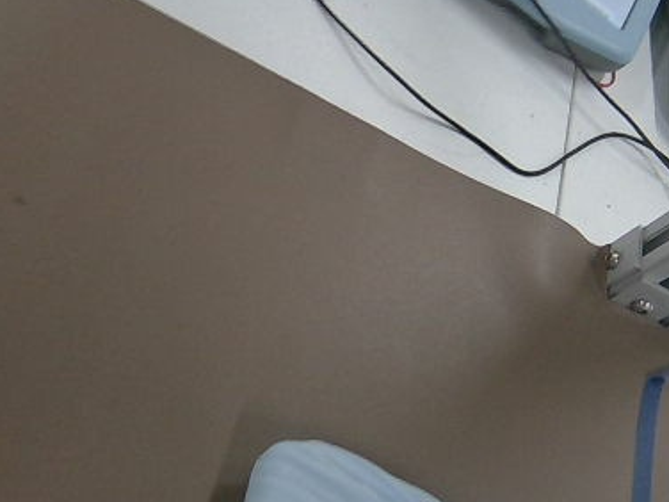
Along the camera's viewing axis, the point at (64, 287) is 28.4 cm out.
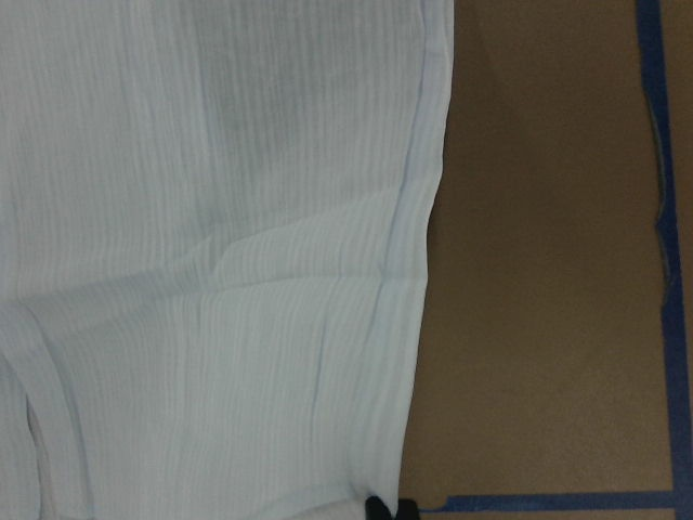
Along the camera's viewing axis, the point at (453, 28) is 23.5 cm out.
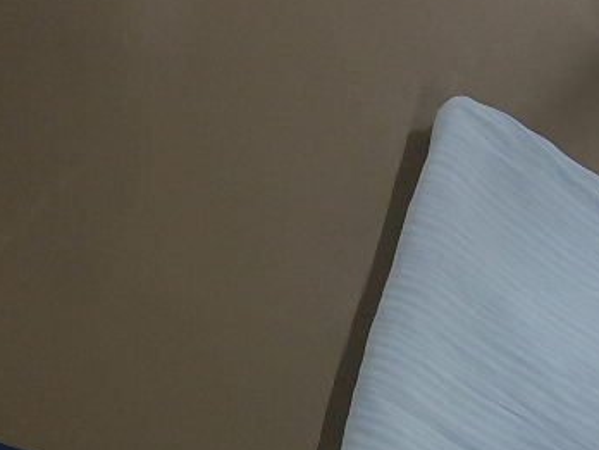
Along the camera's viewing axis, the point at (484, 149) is 41.8 cm out.
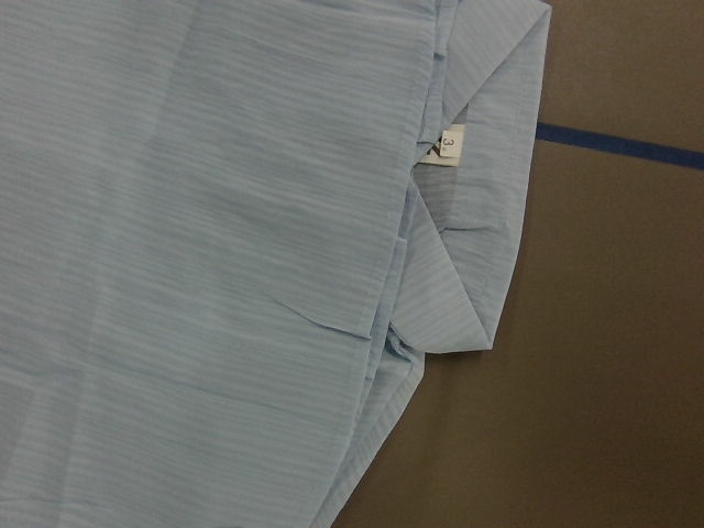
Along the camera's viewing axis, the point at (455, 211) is 29.0 cm out.
